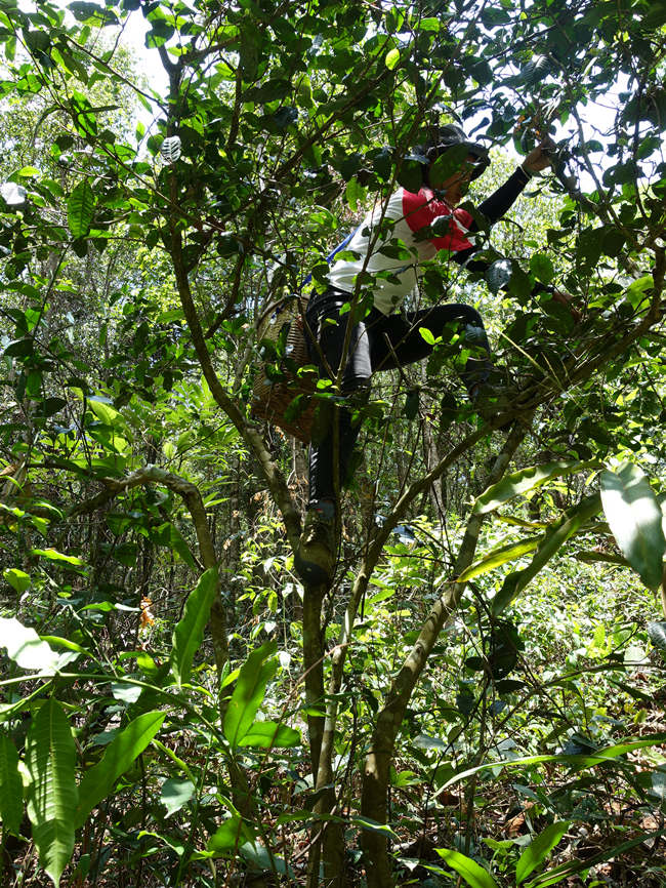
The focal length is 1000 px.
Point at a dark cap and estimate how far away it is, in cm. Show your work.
Location: (451, 140)
Edges: (428, 134), (489, 160)
Apparent span = √((489 - 428)² + (160 - 134)²) = 66 px
True span ≈ 19.9 cm
Depth = focal length × true span / apparent span = 1000 × 19.9 / 66 = 301.5 cm
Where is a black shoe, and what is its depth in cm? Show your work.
Location: (317, 546)
Edges: (313, 584), (323, 502)
Apparent span = √((323 - 313)² + (584 - 502)²) = 83 px
True span ≈ 24.9 cm
Depth = focal length × true span / apparent span = 1000 × 24.9 / 83 = 300.0 cm
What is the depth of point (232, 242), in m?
2.843
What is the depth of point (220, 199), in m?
2.782
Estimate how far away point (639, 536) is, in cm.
163.4
